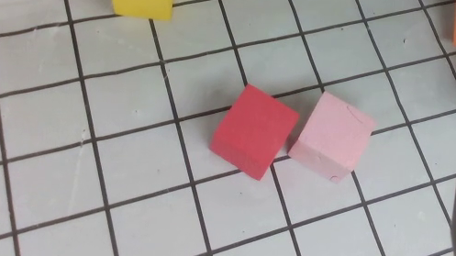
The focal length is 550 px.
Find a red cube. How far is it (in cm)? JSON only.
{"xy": [257, 125], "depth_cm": 31.0}
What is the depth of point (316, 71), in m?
0.371
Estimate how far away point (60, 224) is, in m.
0.304
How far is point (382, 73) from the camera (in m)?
0.379
